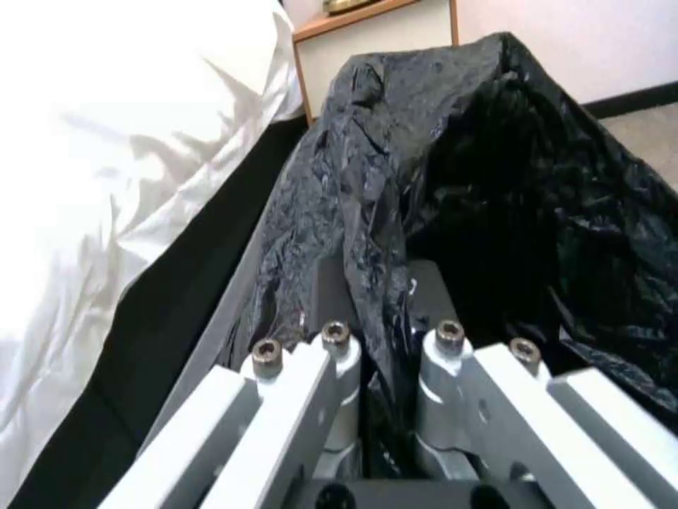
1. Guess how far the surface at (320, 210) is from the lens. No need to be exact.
137 mm.
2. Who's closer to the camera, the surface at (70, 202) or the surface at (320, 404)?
The surface at (320, 404).
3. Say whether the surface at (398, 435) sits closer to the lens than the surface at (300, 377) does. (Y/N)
N.
